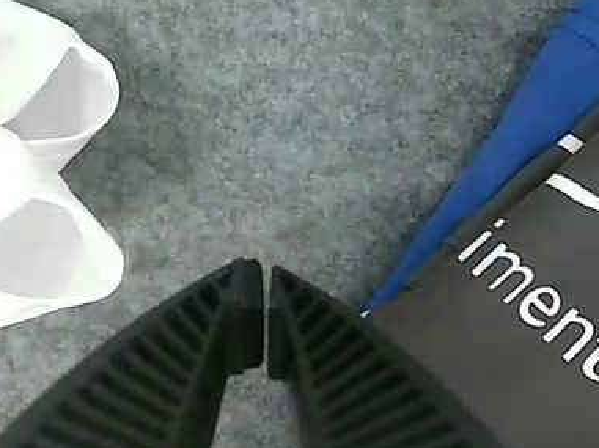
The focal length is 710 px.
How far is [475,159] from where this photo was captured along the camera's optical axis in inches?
8.86

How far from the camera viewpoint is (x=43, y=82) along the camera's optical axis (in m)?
0.20

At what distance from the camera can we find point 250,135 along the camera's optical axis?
23.2cm

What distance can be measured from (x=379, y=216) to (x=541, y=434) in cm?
8.4

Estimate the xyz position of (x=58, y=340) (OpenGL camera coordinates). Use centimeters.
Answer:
(-8.0, -3.8, -24.2)

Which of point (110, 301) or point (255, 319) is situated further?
point (110, 301)

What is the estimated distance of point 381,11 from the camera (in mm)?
227

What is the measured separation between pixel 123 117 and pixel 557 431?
167 millimetres

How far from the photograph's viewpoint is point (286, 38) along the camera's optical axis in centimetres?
22.7

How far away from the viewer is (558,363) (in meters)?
0.22

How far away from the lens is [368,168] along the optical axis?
0.24 metres

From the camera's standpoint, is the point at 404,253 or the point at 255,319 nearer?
the point at 255,319

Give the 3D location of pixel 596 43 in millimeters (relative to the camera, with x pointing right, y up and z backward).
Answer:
(91, 55, -212)

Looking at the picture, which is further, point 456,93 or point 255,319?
point 456,93

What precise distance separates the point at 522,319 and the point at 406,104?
78 millimetres

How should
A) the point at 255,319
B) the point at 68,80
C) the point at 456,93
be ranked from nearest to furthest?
the point at 255,319, the point at 68,80, the point at 456,93

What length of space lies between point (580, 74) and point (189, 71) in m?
0.12

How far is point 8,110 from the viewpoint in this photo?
0.658 feet

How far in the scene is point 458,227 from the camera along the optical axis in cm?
22.4

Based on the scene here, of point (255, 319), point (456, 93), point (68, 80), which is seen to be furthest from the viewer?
point (456, 93)

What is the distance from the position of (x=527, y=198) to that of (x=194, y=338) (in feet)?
0.42

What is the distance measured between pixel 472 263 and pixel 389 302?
29 mm

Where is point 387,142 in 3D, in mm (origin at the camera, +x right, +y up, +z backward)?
(30, 27, -236)
